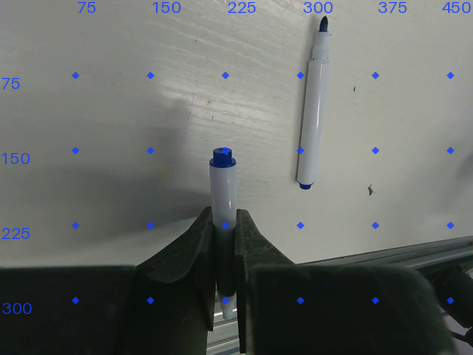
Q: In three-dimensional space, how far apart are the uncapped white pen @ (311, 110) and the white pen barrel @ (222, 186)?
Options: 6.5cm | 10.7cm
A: 6.5cm
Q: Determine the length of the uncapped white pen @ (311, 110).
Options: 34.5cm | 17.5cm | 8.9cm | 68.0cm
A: 8.9cm
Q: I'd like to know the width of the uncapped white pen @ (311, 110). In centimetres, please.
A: 1.0cm
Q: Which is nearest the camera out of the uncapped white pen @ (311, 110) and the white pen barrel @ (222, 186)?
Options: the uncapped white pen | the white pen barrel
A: the white pen barrel
